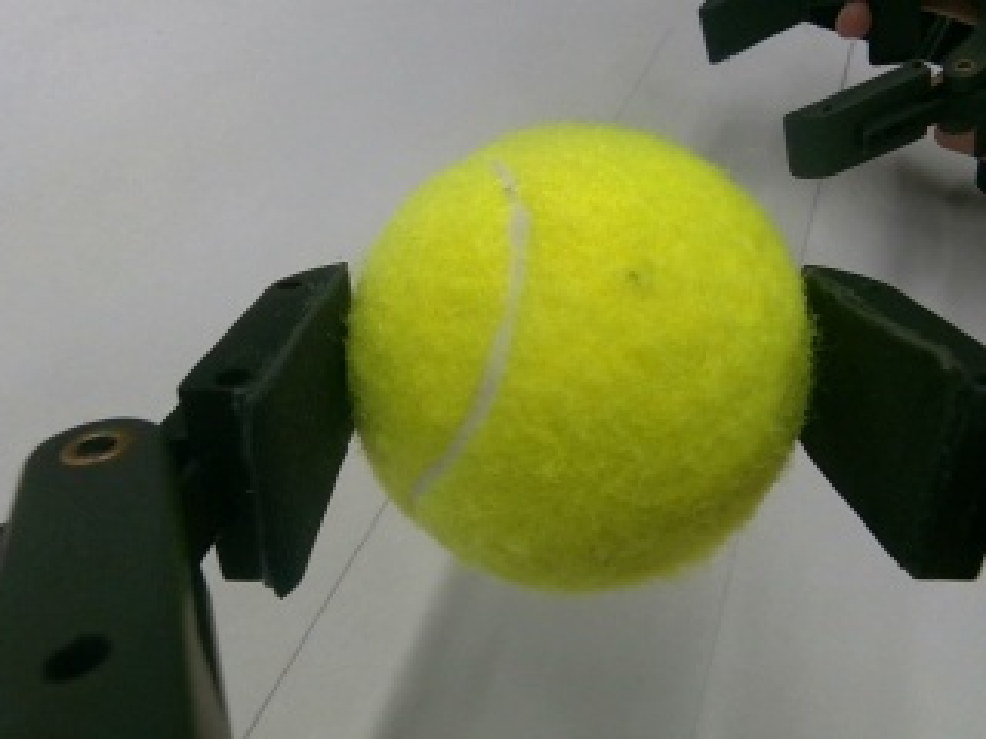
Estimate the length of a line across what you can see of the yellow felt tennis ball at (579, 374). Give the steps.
Actual size ~ 5.3 cm
Edges: (579, 124), (579, 589)
Apparent size = 589 - 124 = 465 px
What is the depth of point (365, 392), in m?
0.080
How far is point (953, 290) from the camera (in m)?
0.271
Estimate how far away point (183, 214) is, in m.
0.225
